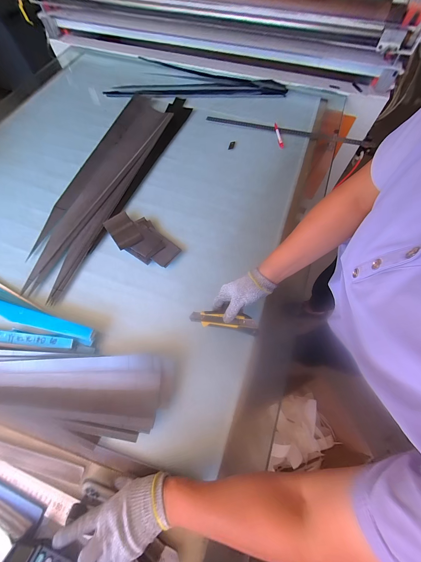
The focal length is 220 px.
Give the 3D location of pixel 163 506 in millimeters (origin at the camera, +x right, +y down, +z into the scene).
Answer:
(-73, 347, 343)

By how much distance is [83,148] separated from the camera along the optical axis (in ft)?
2.756

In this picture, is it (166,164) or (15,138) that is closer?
(166,164)

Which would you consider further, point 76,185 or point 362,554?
point 76,185

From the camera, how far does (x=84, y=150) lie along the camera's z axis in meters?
0.835

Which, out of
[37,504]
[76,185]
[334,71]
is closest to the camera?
[37,504]

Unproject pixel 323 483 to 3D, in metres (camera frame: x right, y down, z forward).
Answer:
(0.135, 0.242, 0.266)

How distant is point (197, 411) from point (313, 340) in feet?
2.726

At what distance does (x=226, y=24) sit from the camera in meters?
0.976

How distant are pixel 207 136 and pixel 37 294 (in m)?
0.786

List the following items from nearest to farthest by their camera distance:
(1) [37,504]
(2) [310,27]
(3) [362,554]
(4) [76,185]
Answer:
(3) [362,554]
(1) [37,504]
(4) [76,185]
(2) [310,27]

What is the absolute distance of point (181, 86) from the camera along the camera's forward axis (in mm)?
1024

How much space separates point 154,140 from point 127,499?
991mm

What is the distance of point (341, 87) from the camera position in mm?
1020

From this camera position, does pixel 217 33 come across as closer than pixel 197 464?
No

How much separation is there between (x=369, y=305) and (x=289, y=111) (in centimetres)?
111.6

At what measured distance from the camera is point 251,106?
0.991 meters

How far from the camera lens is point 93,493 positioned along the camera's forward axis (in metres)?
0.399

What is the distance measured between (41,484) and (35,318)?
1.087ft

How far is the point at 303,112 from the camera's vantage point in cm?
102.7

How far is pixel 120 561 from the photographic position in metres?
0.322

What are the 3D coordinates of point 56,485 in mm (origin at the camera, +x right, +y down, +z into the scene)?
(-295, 391, 426)

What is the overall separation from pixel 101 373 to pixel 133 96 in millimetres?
1122
